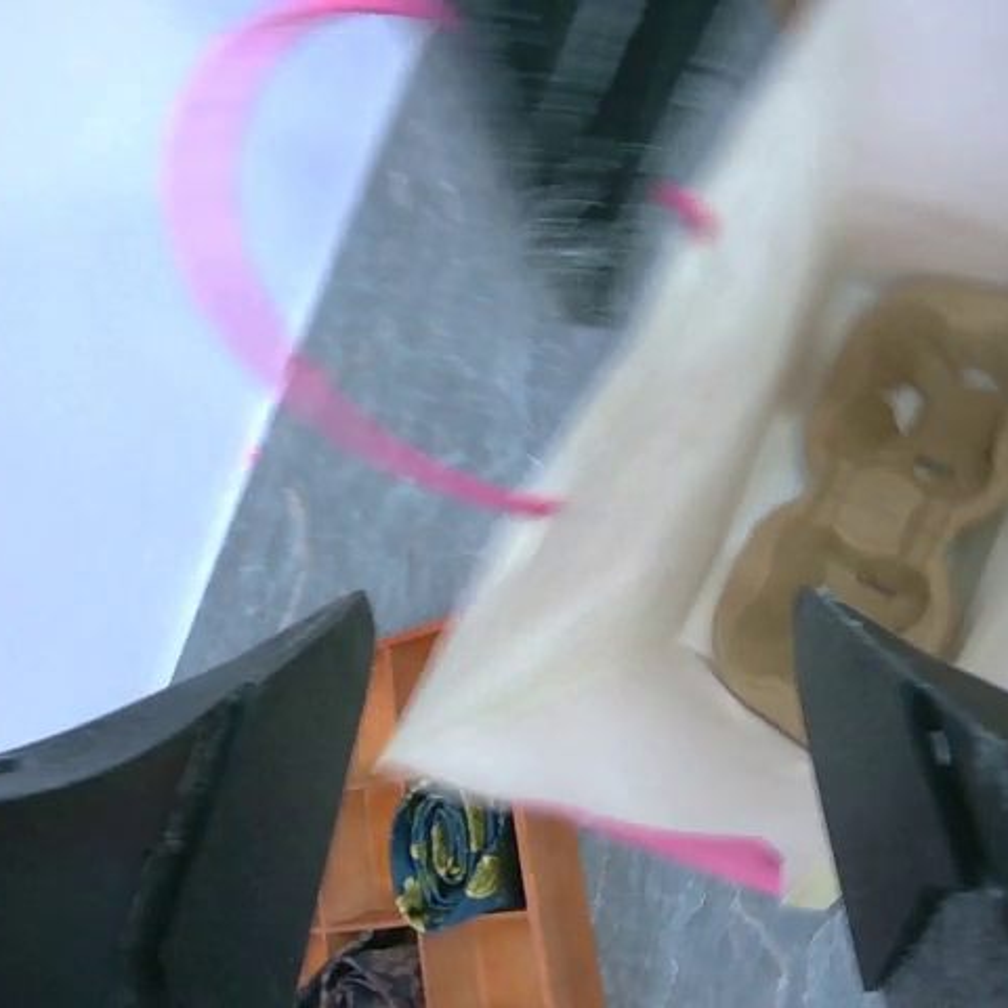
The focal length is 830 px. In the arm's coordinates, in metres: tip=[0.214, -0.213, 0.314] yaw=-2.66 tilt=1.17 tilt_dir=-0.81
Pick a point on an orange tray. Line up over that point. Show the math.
Orange tray: pixel (542, 950)
Spot straight below the gripper: (934, 649)
Error right in the image ~ -0.202 m
Error up in the image ~ -0.155 m
Image right, in the arm's axes = (cos(yaw), sin(yaw)) = (cos(-2.66), sin(-2.66)) = (-0.886, -0.463)
Image up, in the arm's axes = (-sin(yaw), cos(yaw)) = (0.463, -0.886)
Move = error right * image right + error up * image up = -0.202 * (-0.886, -0.463) + (-0.155) * (0.463, -0.886) = (0.107, 0.231) m
New position = tip + move = (0.214, -0.213) + (0.107, 0.231) = (0.321, 0.018) m
Distance to move = sqrt(0.107**2 + 0.231**2) = 0.255 m
Lined up already (within 0.02 m)? 0.255 >= 0.02, so no
